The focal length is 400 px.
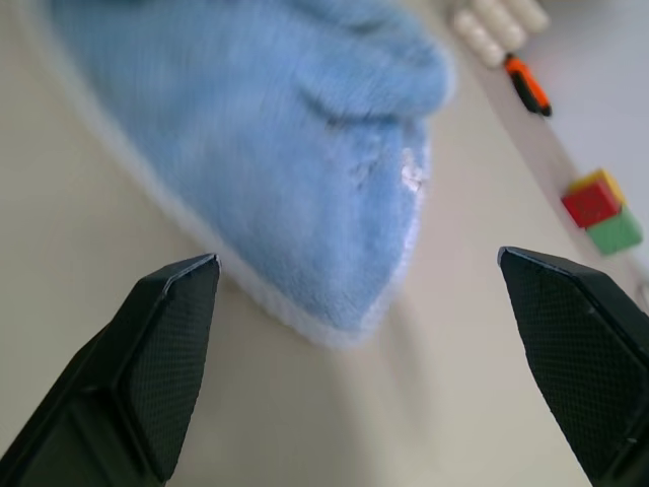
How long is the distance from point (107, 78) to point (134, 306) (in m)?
0.097

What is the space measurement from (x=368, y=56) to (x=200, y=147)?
92 millimetres

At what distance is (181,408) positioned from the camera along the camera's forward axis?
74mm

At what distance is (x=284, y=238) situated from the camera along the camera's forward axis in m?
0.144

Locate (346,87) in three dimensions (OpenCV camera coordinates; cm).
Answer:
(1.2, -6.8, 17.8)

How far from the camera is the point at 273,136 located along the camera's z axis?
160 millimetres

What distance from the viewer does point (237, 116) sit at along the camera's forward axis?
15.1cm

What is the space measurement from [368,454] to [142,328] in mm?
102

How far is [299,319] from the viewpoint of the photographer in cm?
14.1

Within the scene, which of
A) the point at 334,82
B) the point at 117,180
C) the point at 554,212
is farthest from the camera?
the point at 554,212

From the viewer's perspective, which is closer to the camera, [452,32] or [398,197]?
[398,197]

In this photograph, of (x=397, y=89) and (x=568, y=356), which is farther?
(x=397, y=89)

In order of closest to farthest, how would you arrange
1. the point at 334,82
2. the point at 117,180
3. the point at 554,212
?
the point at 117,180 < the point at 334,82 < the point at 554,212

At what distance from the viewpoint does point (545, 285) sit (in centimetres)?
8.1

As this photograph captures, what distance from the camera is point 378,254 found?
0.178 meters

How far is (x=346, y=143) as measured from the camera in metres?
0.190

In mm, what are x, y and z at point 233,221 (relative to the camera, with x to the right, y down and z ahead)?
(-28, -7, 134)

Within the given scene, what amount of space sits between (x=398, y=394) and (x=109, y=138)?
13.7 centimetres

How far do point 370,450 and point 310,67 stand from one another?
0.502 ft

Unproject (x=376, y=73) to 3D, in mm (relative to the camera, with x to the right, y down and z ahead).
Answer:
(26, -75, 180)

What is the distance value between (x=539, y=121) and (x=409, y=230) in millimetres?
450

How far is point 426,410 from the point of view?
0.160m
